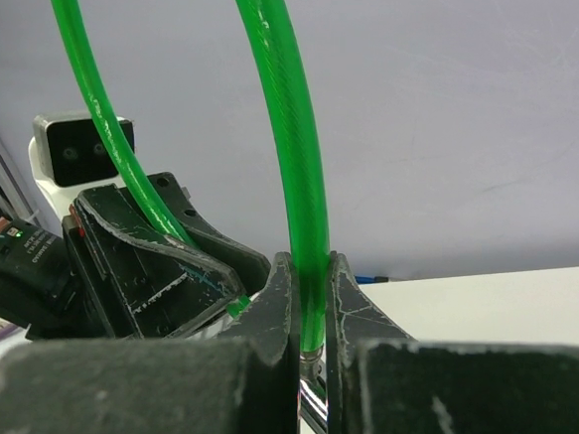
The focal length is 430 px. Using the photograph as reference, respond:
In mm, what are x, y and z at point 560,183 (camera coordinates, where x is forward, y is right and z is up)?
(614, 409, 51)

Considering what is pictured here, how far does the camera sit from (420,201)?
64.6 cm

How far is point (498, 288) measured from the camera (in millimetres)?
648

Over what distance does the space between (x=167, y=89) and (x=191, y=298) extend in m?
0.419

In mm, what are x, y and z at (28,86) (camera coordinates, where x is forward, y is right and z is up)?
(577, -337, 169)

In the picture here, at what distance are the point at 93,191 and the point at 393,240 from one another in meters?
0.526

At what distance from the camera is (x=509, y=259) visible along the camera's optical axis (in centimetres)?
70.2

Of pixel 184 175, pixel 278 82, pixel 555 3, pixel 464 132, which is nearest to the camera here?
pixel 278 82

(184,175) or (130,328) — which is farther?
(184,175)

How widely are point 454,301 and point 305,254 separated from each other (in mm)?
583

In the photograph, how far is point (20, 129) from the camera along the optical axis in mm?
613

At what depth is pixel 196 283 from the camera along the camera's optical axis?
0.213 metres

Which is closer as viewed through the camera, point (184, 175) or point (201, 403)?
point (201, 403)

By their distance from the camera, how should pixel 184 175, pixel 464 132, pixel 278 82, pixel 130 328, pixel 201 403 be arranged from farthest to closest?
pixel 184 175, pixel 464 132, pixel 130 328, pixel 278 82, pixel 201 403

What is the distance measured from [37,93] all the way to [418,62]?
19.50 inches

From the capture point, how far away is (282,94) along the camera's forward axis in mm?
109

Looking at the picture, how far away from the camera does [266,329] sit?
3.27 inches

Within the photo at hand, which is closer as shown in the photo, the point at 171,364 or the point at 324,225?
the point at 171,364

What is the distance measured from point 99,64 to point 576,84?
0.614m

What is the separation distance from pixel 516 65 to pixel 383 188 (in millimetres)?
239

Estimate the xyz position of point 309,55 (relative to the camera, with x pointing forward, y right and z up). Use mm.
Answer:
(531, 26, 201)

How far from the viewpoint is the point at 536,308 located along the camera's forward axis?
1.991ft

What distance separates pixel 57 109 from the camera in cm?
59.3
